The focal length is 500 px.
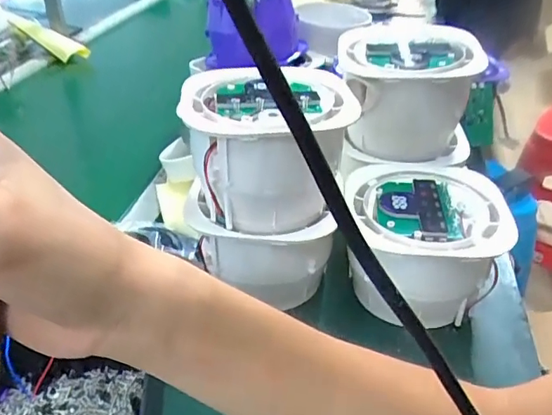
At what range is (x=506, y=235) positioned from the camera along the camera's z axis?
392 mm

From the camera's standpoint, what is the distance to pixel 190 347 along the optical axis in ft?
0.645

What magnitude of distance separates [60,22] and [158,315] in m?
1.003

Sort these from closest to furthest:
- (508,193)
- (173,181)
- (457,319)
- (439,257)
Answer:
(439,257), (457,319), (173,181), (508,193)

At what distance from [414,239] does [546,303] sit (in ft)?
4.518

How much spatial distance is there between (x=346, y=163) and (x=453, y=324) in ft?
0.585

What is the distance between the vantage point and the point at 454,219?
423mm

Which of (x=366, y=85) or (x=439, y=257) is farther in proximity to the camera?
(x=366, y=85)

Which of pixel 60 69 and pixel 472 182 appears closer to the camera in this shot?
pixel 472 182

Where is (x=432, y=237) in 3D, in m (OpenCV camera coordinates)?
(0.128, 0.024, 0.404)

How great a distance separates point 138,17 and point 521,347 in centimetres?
75.5

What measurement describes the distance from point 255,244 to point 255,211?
0.028m

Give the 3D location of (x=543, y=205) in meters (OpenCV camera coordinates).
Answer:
(0.968, -0.006, 1.802)

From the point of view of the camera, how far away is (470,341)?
439 mm

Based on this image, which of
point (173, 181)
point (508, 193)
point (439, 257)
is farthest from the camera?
point (508, 193)

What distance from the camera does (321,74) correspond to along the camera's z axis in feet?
1.430

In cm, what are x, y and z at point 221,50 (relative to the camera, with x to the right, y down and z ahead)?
(-8.0, -22.9, 72.7)

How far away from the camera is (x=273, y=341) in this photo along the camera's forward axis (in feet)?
0.697

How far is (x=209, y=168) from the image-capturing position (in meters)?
0.383

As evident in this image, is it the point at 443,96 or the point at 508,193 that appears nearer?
the point at 443,96

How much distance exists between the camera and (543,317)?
1.091 metres

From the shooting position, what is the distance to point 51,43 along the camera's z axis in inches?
39.45

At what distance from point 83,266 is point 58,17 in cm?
101.7
